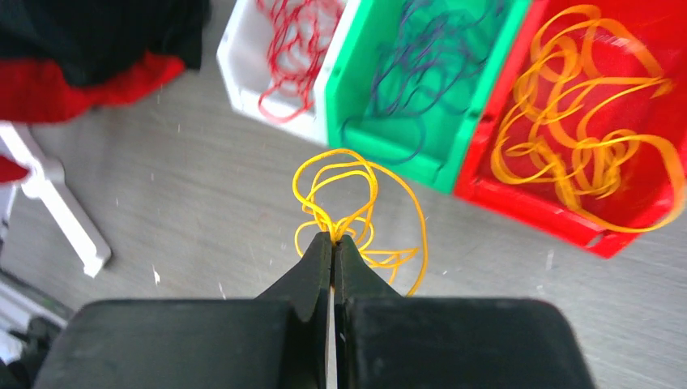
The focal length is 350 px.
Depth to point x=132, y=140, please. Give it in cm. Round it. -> 47
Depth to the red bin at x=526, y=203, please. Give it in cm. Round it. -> 26
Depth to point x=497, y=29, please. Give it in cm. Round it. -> 31
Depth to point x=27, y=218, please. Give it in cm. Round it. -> 54
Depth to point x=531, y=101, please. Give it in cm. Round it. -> 30
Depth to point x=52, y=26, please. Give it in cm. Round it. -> 30
